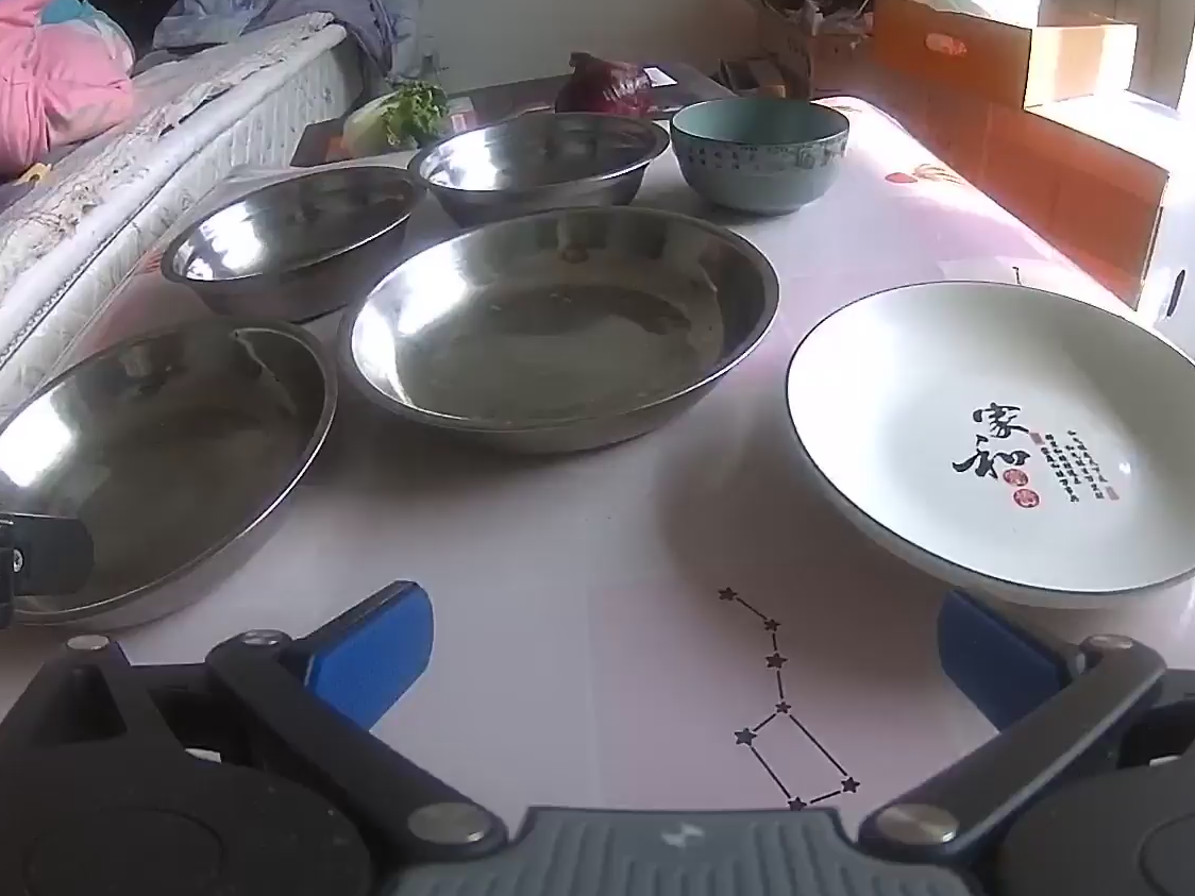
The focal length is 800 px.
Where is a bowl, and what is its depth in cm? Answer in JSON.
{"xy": [768, 156], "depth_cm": 44.3}
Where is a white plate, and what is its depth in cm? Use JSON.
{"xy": [1028, 444], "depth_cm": 30.1}
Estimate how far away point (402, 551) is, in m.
0.272
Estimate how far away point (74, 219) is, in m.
0.536
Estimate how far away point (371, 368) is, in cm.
32.3
